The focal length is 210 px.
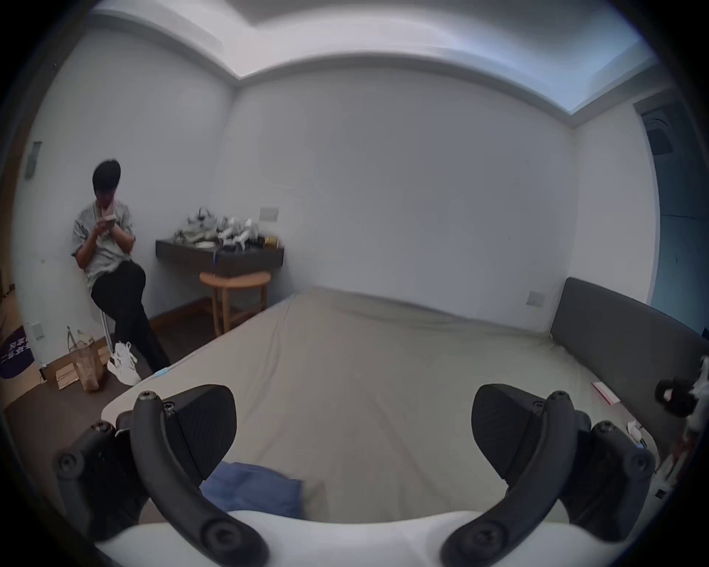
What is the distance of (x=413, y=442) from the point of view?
0.411 metres

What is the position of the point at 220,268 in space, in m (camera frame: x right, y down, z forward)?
(-0.760, -0.090, 1.027)

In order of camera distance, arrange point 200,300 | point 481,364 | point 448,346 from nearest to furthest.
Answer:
point 481,364, point 448,346, point 200,300

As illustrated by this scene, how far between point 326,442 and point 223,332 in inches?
49.69

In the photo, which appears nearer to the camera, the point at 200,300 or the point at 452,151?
the point at 452,151

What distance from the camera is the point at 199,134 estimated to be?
1194 millimetres

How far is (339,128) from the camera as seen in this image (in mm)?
1258

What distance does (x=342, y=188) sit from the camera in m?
1.364

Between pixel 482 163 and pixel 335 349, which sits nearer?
pixel 335 349

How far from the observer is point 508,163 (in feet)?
3.495

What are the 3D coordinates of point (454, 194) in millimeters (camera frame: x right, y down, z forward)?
(664, -599, 1217)

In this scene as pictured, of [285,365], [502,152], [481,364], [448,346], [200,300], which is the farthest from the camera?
[200,300]

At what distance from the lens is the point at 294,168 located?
1.395 m

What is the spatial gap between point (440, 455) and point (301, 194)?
64.23 inches

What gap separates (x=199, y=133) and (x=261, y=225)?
1124 mm

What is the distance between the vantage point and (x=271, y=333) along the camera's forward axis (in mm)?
811

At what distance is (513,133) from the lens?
0.987 meters

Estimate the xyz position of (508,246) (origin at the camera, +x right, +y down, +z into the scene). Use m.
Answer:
(1.072, -0.266, 1.202)

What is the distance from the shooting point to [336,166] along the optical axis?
1334 mm

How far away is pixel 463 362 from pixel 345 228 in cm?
110.5

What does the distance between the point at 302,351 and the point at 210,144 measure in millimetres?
2035

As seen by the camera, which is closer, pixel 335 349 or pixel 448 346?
pixel 335 349

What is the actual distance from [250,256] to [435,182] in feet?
4.220
